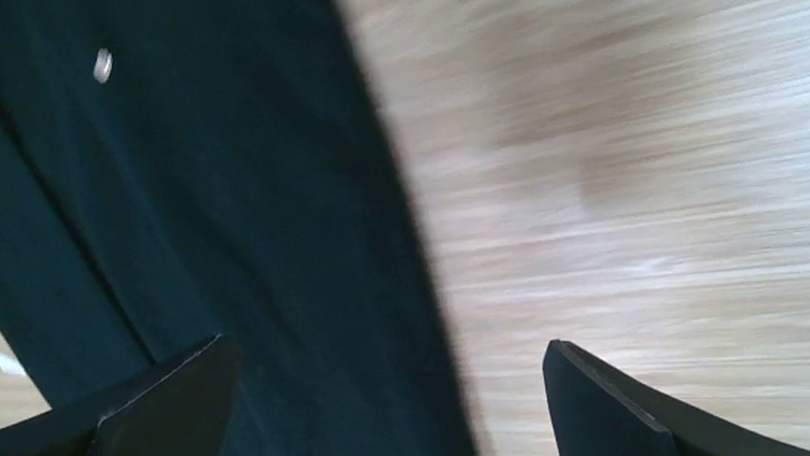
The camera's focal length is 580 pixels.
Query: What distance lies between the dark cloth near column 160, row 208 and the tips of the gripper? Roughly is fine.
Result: 6in.
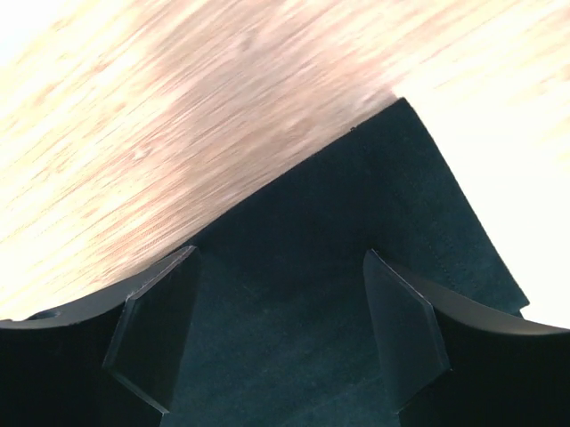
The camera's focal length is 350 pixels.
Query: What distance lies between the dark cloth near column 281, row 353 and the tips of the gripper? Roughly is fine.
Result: 2in.
